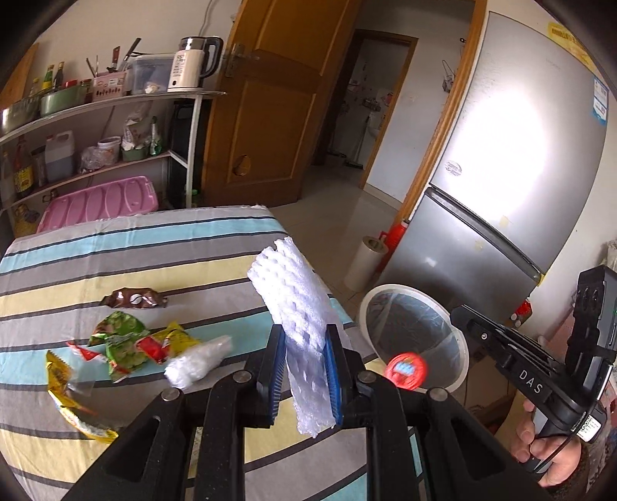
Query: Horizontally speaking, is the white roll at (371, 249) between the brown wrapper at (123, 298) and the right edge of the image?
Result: Yes
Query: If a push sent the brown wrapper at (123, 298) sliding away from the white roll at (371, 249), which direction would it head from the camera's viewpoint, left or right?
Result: Left
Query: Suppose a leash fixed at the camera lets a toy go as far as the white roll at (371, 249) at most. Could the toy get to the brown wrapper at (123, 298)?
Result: Yes
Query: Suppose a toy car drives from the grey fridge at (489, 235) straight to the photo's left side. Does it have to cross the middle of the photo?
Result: Yes
